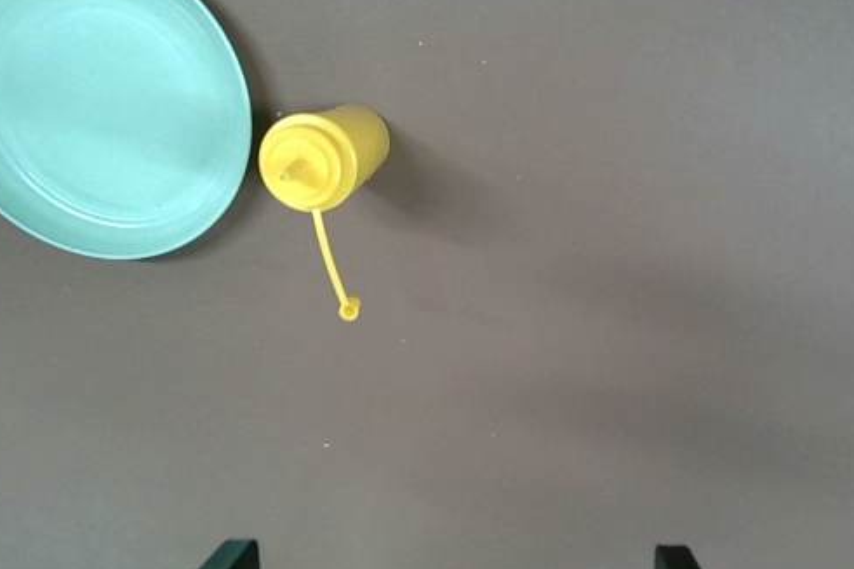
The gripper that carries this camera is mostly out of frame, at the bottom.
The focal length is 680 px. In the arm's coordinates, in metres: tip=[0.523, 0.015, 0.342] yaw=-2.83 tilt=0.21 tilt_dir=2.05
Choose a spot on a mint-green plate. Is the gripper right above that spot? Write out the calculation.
Mint-green plate: at (98, 107)
Going straight down, the gripper lands at: (469, 247)
Gap right in the image ≈ -0.242 m
Gap up in the image ≈ 0.101 m
Image right, in the arm's axes = (cos(yaw), sin(yaw)) = (cos(-2.83), sin(-2.83)) = (-0.952, -0.307)
Image up, in the arm's axes = (-sin(yaw), cos(yaw)) = (0.307, -0.952)
Move = gap right * image right + gap up * image up = -0.242 * (-0.952, -0.307) + 0.101 * (0.307, -0.952) = (0.261, -0.022) m
Target = tip + move = (0.523, 0.015) + (0.261, -0.022) = (0.784, -0.007) m
Length of the move = sqrt(0.261^2 + (-0.022)^2) = 0.262 m
Lined up (within 0.02 m)? 0.262 >= 0.02, so no
